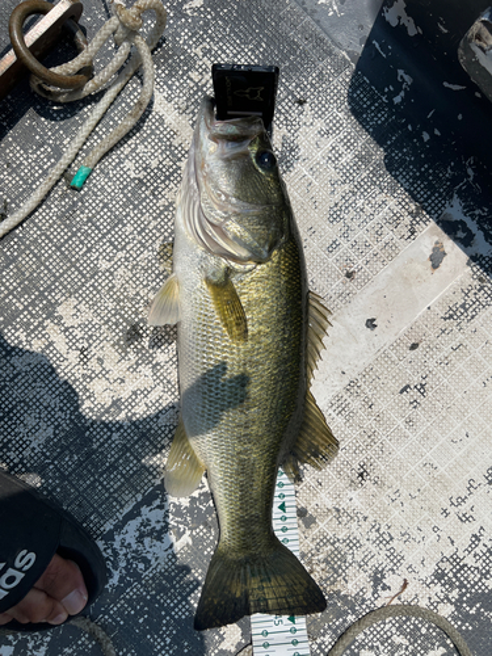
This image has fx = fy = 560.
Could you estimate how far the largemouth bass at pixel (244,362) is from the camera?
482mm

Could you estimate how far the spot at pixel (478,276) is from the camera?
630mm

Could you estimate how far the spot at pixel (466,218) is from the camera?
631mm

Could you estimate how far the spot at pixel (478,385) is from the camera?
628mm

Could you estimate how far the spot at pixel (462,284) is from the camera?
630mm

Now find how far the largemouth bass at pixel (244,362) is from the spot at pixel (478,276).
312mm

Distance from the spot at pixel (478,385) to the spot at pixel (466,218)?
187mm

